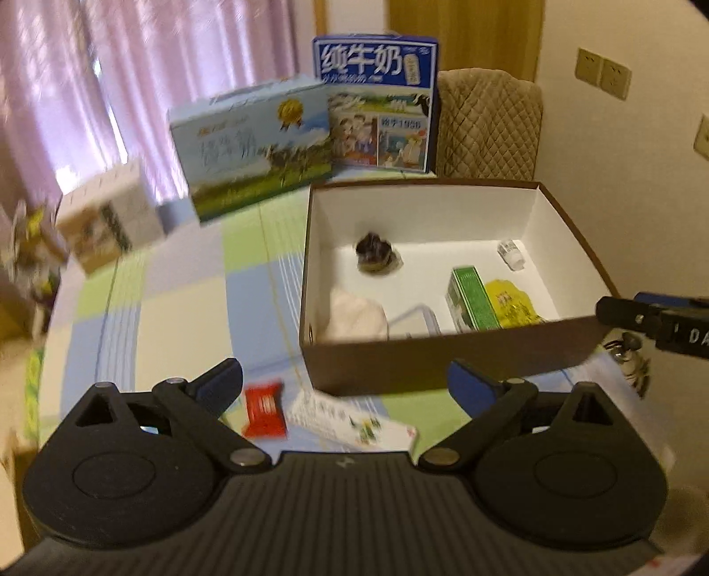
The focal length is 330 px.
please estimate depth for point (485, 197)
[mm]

Approximately 441 mm.

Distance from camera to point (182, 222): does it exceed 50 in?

nope

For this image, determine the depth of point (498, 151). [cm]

Somewhere near 79.0 cm.

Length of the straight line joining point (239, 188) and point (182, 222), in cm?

About 13.5 cm.

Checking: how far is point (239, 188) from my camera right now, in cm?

55.1 cm from the camera.

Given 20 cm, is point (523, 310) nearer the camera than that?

nope

